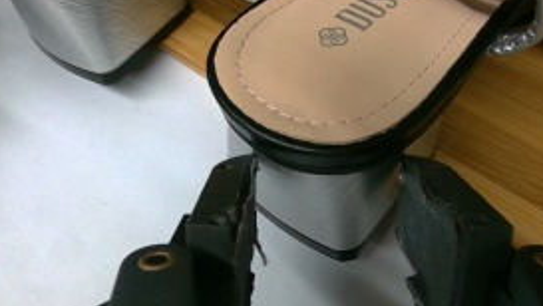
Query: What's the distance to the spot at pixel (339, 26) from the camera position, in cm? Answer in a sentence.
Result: From the viewpoint of this photo, the spot at pixel (339, 26) is 9.4 centimeters away.
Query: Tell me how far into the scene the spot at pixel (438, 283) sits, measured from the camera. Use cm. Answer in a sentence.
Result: In this image, the depth of the spot at pixel (438, 283) is roughly 7.5 centimeters.
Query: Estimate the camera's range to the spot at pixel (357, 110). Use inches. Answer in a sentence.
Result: The depth of the spot at pixel (357, 110) is 3.1 inches.
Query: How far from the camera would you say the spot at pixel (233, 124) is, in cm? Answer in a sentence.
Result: The z-distance from the camera to the spot at pixel (233, 124) is 8.5 centimeters.
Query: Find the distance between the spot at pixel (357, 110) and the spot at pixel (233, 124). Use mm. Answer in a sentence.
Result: The estimated distance from the spot at pixel (233, 124) to the spot at pixel (357, 110) is 24 millimeters.
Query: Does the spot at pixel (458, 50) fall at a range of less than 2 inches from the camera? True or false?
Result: false
